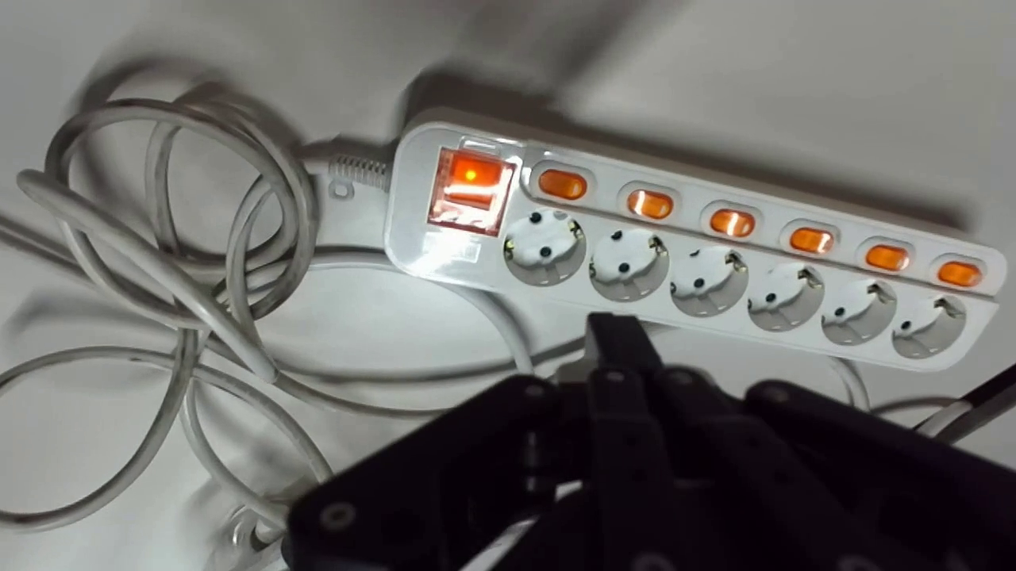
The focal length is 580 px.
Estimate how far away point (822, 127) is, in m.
0.294
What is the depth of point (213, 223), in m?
0.296
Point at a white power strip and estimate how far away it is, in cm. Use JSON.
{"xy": [534, 215], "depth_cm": 27.6}
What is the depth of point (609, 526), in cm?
7.5
